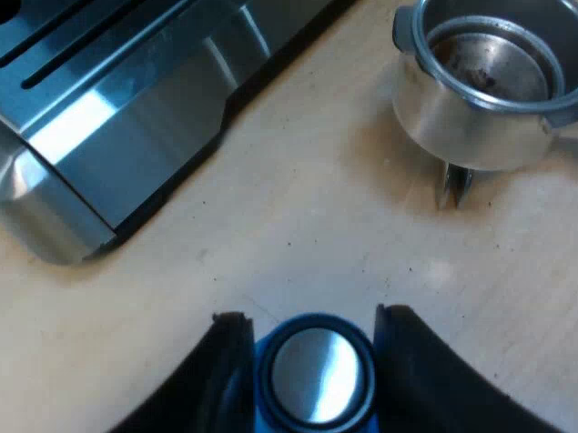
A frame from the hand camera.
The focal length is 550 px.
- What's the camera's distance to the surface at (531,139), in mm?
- 160 millimeters.
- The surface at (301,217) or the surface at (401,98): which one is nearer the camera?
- The surface at (401,98).
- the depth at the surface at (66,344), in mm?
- 198 millimeters.
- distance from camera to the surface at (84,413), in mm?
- 186 millimeters.
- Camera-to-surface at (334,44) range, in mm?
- 260 millimeters.
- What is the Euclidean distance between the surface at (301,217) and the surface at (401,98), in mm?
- 65 millimeters.
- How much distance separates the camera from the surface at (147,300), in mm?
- 204 millimeters.
